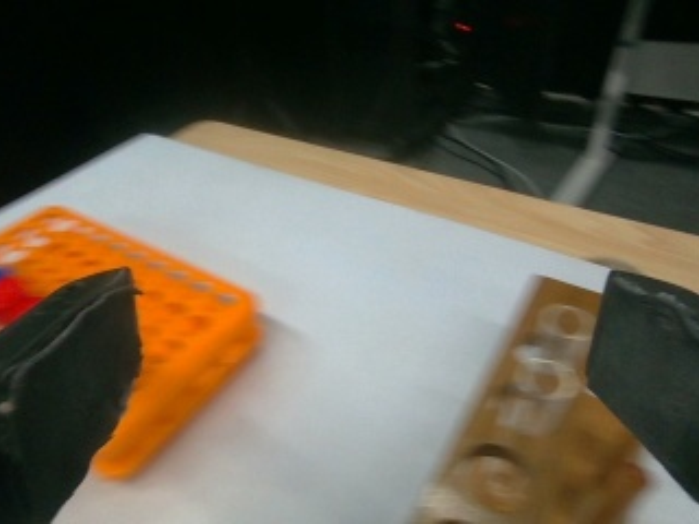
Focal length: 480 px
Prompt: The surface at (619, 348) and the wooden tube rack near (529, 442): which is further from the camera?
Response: the wooden tube rack near (529, 442)

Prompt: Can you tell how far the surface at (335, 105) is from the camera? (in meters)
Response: 1.598 m

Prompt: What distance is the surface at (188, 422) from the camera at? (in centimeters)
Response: 27.7 cm

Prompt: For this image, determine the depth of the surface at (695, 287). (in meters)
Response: 0.363 m

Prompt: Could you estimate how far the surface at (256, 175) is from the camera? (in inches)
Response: 19.6 in

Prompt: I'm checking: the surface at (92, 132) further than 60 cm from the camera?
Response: yep

